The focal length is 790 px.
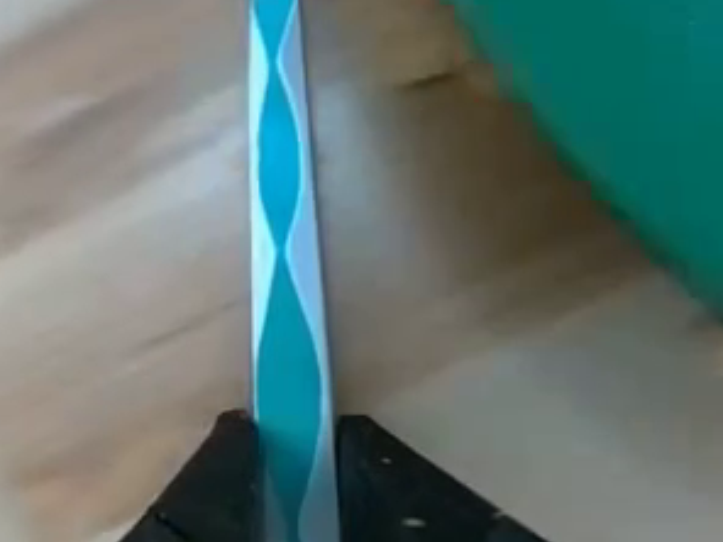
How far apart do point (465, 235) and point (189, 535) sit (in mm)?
64

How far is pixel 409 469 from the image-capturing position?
87 mm

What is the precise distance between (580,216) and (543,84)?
43 mm

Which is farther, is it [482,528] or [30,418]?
[30,418]

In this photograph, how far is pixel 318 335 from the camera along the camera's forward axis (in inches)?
4.41

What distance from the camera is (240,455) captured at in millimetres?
88

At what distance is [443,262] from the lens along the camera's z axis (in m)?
0.116

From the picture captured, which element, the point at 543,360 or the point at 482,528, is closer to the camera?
the point at 482,528

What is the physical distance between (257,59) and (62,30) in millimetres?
31

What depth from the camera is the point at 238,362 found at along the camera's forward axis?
0.114 meters

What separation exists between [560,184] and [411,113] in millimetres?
23

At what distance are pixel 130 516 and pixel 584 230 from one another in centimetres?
7.7

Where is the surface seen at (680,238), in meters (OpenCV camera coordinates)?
(0.028, -0.003, 0.078)

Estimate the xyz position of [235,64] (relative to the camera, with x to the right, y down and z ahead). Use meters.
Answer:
(-0.019, -0.030, 0.117)

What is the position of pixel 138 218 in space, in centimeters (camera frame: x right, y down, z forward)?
(-3.3, -0.8, 11.5)

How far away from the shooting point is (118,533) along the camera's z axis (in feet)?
0.366

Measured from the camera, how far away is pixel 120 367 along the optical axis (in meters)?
0.114

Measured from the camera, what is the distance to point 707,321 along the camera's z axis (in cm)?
11.7

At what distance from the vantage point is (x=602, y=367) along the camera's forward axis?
0.116 metres

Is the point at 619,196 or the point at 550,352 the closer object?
the point at 619,196

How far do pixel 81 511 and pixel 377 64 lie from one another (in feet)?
0.260
